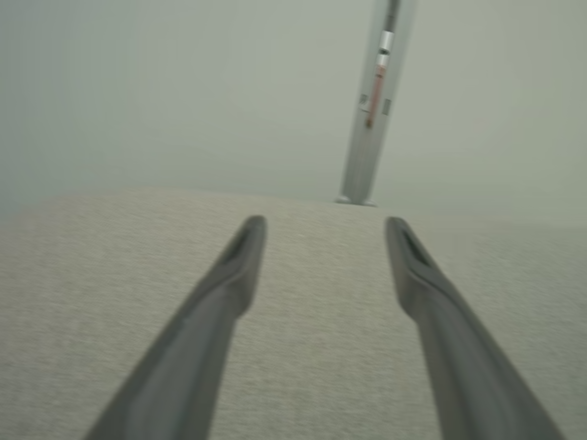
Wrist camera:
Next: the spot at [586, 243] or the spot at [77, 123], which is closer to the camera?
the spot at [586, 243]

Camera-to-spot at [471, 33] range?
about 59.9 cm

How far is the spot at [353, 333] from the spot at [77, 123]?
about 78.7 cm

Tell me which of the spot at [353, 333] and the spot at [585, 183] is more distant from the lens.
the spot at [585, 183]

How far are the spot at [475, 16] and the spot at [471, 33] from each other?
about 3.3 cm

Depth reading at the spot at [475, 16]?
about 58.3 cm

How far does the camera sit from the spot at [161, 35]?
about 62.1 cm

